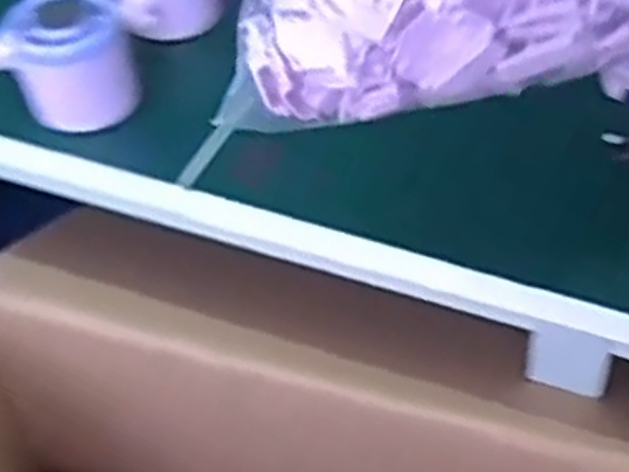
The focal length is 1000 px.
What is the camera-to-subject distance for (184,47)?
1.990ft

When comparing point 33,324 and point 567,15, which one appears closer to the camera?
point 567,15

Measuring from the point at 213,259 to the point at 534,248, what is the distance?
0.720 ft

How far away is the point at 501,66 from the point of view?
381mm

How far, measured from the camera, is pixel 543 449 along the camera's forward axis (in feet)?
1.663

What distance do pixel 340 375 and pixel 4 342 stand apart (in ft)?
0.685

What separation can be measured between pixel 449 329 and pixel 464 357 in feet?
0.081

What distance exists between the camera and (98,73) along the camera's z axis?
53.5 cm

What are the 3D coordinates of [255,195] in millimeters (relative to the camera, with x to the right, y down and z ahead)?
(-29, -20, 510)

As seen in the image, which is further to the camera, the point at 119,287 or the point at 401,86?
the point at 119,287

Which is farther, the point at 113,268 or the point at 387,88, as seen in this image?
the point at 113,268

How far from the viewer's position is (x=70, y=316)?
22.70 inches

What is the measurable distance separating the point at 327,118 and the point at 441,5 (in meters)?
0.074

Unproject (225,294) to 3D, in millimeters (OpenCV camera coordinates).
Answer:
(-52, 35, 599)

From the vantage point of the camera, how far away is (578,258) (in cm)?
47.1

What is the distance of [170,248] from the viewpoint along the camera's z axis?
62.9 centimetres

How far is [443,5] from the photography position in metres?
0.361

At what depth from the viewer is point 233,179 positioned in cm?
51.1

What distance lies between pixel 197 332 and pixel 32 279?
0.107 metres

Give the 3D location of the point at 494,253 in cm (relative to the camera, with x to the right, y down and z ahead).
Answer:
(8.6, 0.8, 47.6)

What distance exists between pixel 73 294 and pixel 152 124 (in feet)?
0.352
